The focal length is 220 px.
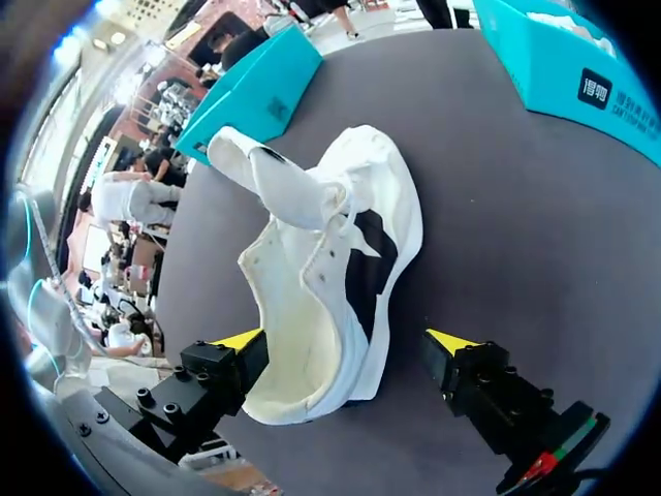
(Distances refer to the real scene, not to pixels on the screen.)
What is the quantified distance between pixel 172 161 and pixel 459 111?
288.0cm

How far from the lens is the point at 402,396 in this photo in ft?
0.568

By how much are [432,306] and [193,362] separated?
7.24 inches

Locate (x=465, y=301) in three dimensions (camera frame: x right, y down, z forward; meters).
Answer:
(0.106, 0.042, 0.170)

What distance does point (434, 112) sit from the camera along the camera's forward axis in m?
0.223

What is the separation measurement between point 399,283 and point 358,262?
70 mm

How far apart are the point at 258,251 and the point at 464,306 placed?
17.5 cm

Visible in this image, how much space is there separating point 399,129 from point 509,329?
258 millimetres

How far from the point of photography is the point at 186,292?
43.3 cm

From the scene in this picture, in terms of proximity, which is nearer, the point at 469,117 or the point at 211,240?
the point at 469,117

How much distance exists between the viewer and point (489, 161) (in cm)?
18.0

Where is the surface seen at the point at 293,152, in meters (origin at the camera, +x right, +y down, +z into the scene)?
(-0.087, -0.171, 0.330)

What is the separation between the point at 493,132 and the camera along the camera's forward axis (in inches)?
7.12

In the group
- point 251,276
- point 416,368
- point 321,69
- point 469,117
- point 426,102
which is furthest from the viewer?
point 321,69

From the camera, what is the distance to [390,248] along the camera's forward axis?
171mm

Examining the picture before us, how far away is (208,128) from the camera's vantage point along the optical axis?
1.124ft

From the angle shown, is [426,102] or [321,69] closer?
[426,102]

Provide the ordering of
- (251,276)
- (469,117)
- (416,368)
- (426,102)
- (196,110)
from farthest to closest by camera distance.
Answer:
(196,110), (426,102), (469,117), (416,368), (251,276)

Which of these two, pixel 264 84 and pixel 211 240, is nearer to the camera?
pixel 264 84

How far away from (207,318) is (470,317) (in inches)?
17.25

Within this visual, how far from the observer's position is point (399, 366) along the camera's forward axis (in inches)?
7.21

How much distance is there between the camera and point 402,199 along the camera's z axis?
17.8cm

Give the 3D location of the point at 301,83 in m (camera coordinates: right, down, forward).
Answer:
(-0.098, -0.377, 0.364)
